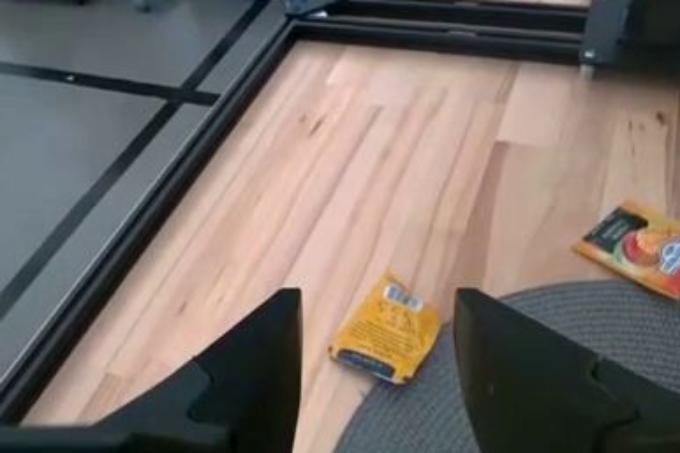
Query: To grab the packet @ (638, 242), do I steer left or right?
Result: My answer: right.
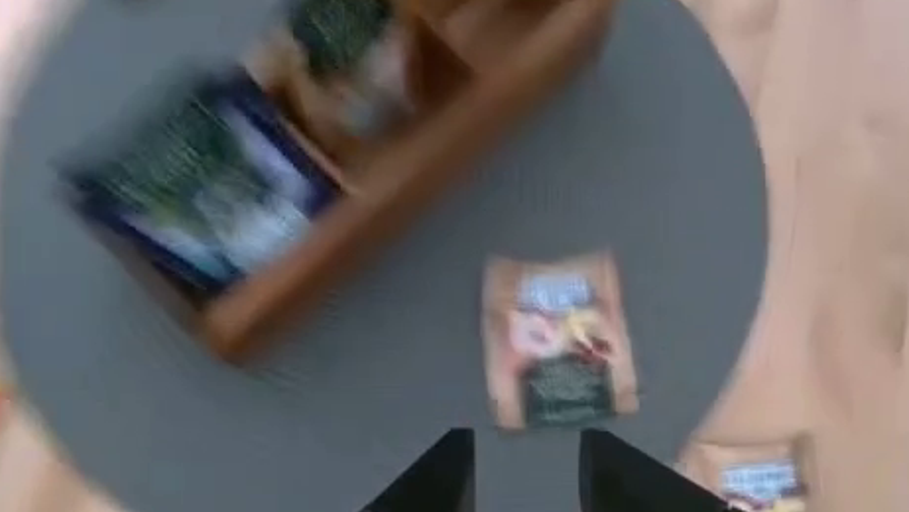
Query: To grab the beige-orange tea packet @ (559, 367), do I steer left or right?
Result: My answer: right.
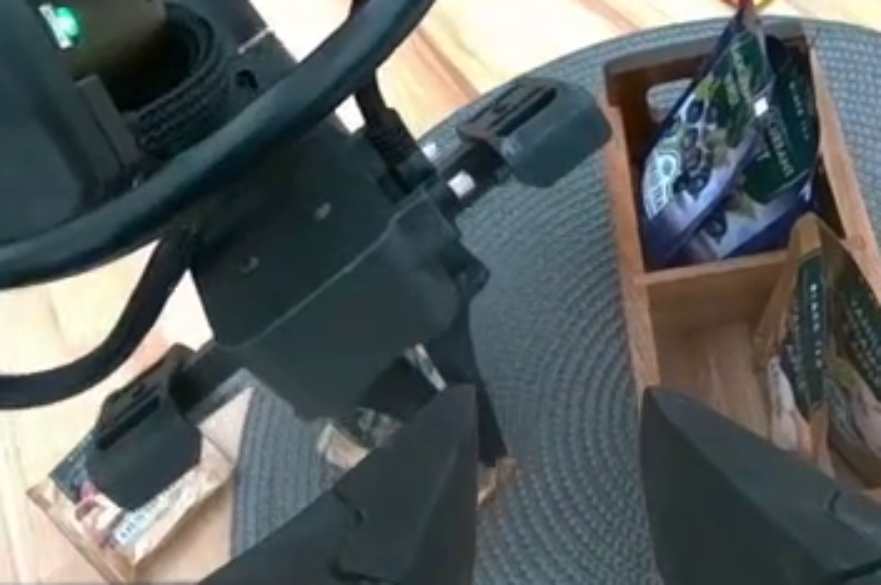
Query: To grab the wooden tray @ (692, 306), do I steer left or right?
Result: My answer: right.
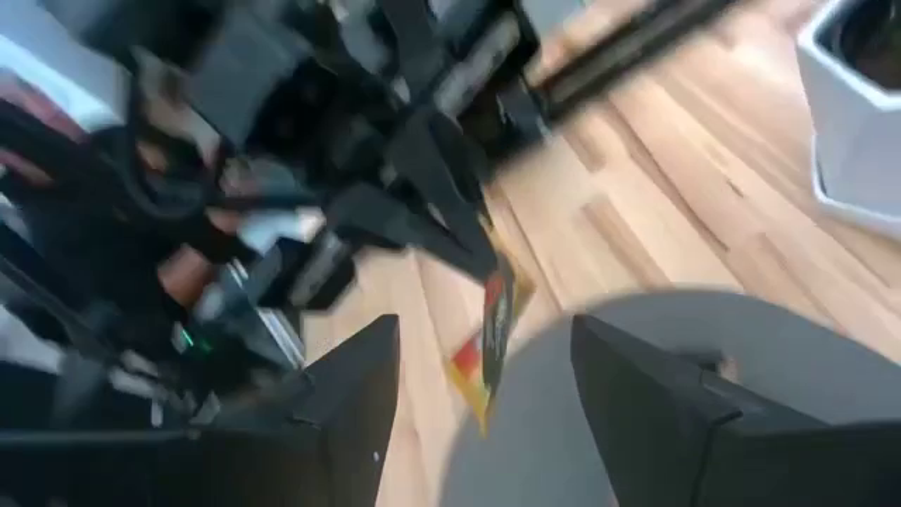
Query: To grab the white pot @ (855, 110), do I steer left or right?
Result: My answer: right.
